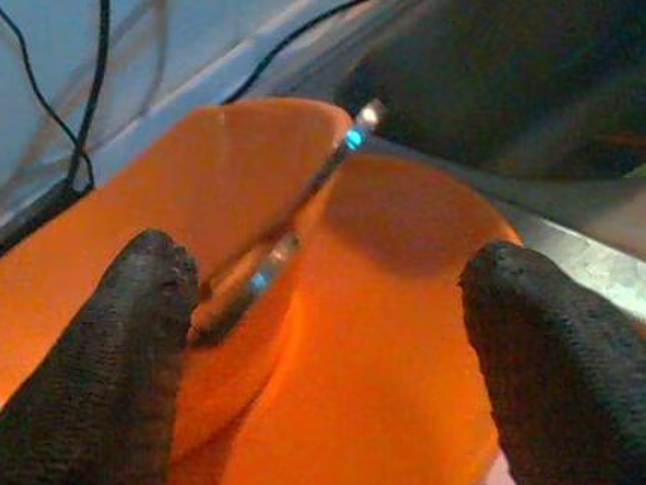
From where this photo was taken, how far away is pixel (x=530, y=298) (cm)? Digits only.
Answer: 8.1
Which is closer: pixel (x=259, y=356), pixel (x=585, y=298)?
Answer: pixel (x=585, y=298)
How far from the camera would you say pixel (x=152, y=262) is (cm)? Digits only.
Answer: 9.0
